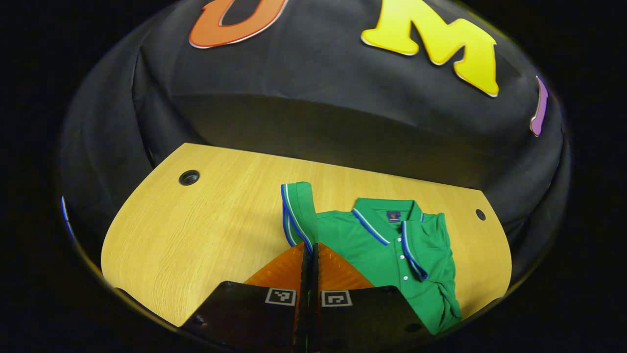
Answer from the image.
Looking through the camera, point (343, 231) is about 25 cm away.
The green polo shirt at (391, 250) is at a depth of 22 cm.
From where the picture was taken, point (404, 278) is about 18 cm away.
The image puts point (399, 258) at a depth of 21 cm.
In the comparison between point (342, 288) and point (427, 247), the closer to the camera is point (342, 288).
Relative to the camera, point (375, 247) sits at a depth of 23 cm.
